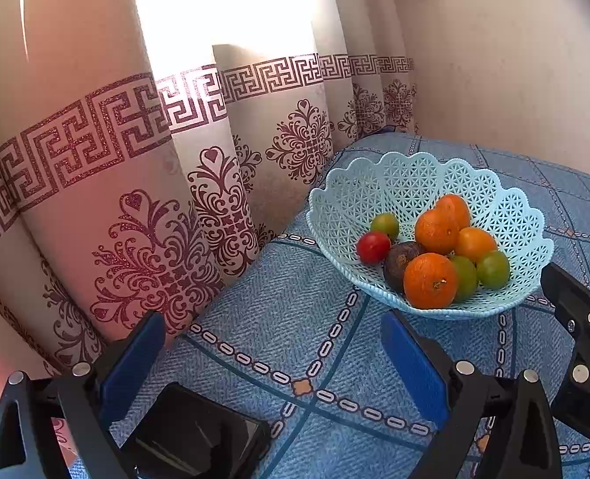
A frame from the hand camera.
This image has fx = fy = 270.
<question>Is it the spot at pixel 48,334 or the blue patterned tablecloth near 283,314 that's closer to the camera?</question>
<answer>spot at pixel 48,334</answer>
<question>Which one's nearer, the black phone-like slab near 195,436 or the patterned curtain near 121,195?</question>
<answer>black phone-like slab</answer>
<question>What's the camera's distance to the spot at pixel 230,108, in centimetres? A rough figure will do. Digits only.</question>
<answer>34</answer>
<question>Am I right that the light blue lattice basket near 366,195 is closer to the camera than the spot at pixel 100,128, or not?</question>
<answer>No</answer>
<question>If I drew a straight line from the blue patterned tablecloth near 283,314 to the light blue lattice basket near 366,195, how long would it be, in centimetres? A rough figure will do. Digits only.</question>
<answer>15</answer>
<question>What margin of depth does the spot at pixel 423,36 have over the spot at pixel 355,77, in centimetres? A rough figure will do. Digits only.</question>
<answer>22</answer>
